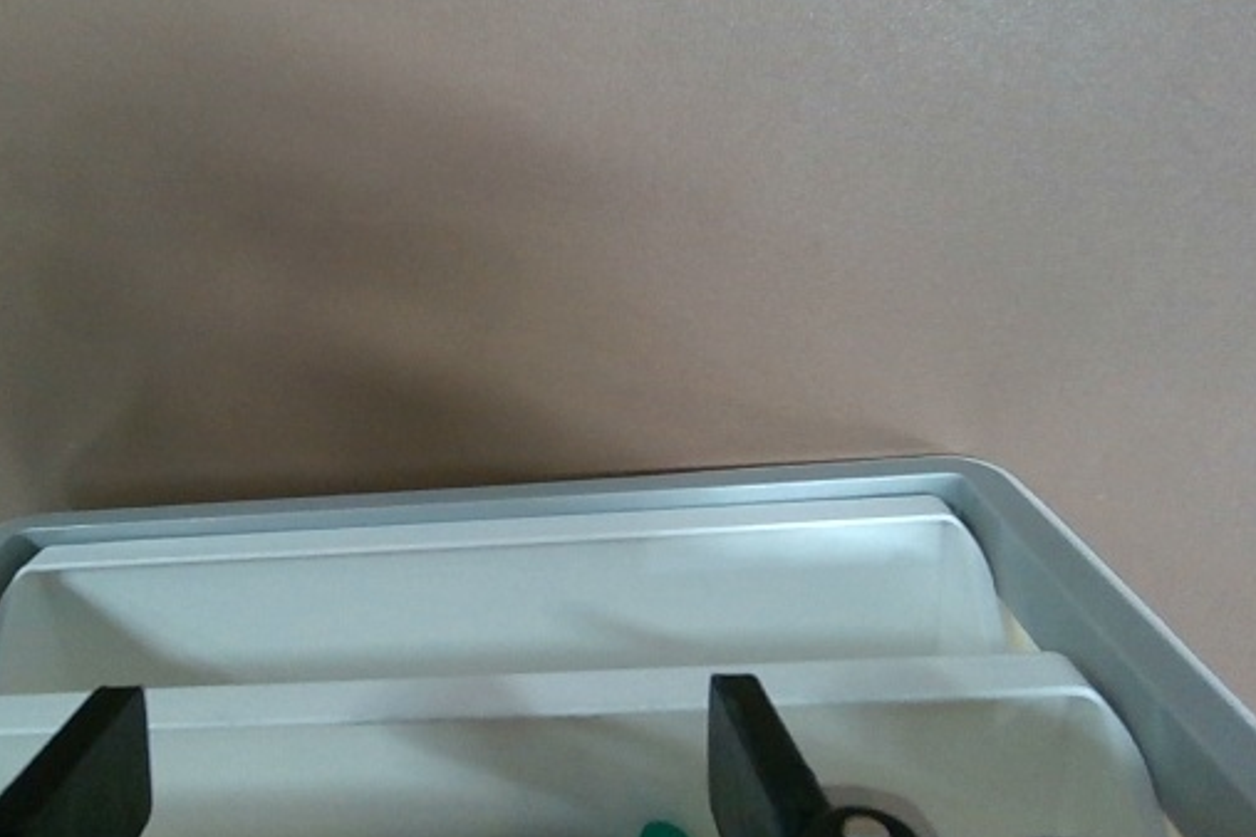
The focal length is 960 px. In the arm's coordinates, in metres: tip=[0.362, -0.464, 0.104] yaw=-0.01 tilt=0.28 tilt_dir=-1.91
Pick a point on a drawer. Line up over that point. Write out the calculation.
Drawer: at (491, 729)
Where the gripper would land: (493, 429)
Gap right in the picture ≈ 0.008 m
Gap up in the picture ≈ -0.020 m
Picture right, in the arm's axes = (cos(yaw), sin(yaw)) = (cos(-0.01), sin(-0.01)) = (1.000, -0.010)
Picture up, in the arm's axes = (-sin(yaw), cos(yaw)) = (0.010, 1.000)
Move = gap right × picture right + gap up × picture up = 0.008 × (1.000, -0.010) + (-0.020) × (0.010, 1.000) = (0.008, -0.020) m
Goal = tip + move = (0.362, -0.464) + (0.008, -0.020) = (0.370, -0.484) m
Length of the move = √(0.008² + (-0.020)²) = 0.022 m
Lined up already (within 0.02 m)? 0.022 ≥ 0.02, so no
